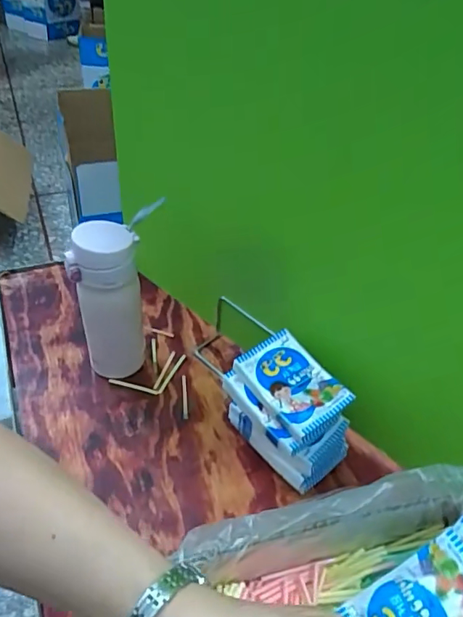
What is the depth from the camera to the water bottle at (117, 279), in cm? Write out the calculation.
Edges: (142, 208), (121, 379)
Actual span across the line of sight: about 19.8 cm
Span in pixels = sqrt((142 - 121)^2 + (379 - 208)^2) = 172 px
Focal length: about 490 px
Depth = focal length * actual span / span in pixels = 490 * 19.8 / 172 = 56.4 cm
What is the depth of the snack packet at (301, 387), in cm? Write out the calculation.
Edges: (253, 347), (331, 422)
Actual span across the line of sight: about 10.8 cm
Span in pixels = sqrt((331 - 253)^2 + (422 - 347)^2) = 108 px
Depth = focal length * actual span / span in pixels = 490 * 10.8 / 108 = 49.0 cm
